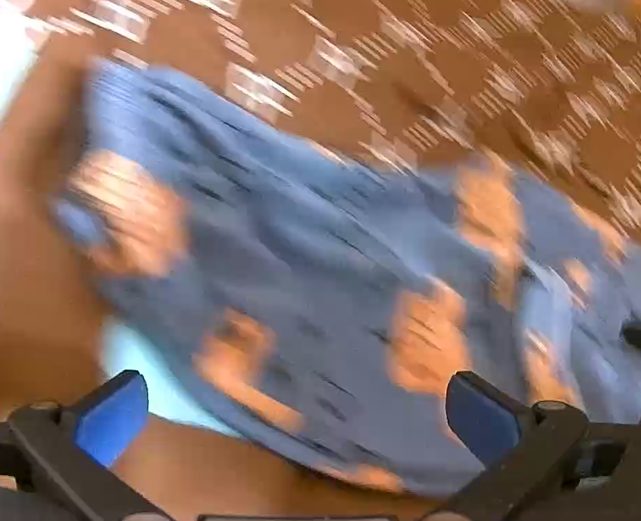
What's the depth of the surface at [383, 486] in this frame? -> 7.7 inches.
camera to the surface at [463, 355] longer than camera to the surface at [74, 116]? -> Yes.
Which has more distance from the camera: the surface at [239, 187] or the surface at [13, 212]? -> The surface at [239, 187].
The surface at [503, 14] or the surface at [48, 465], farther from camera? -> The surface at [503, 14].
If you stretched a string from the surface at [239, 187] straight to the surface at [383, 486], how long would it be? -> 5.7 inches.
